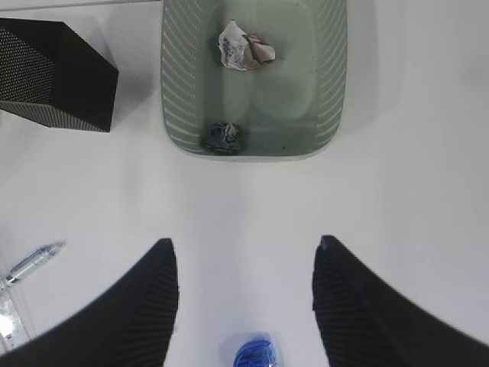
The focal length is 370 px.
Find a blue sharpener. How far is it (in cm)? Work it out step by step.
Location: (254, 355)
Edges: (238, 351), (274, 351)
Size in pixels = 274 - 238 = 36 px
True size ≈ 3.5 cm
Depth = focal length · true size / size in pixels = 370 · 3.5 / 36 = 36.0 cm
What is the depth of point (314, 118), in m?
0.389
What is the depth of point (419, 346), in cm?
6.4
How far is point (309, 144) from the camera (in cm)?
38.0
